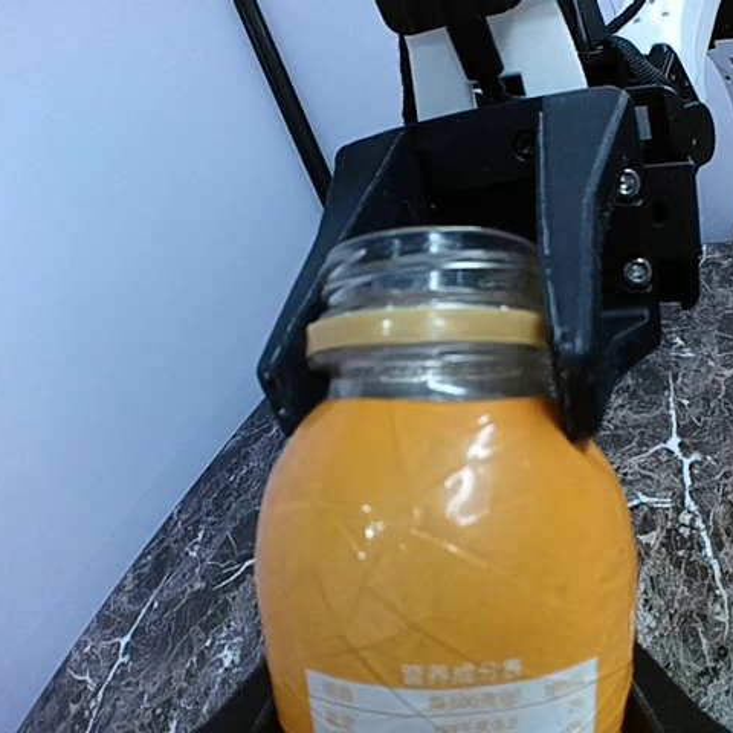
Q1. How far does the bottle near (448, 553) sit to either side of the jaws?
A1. left 0.2 cm

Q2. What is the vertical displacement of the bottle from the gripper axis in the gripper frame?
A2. up 4.8 cm

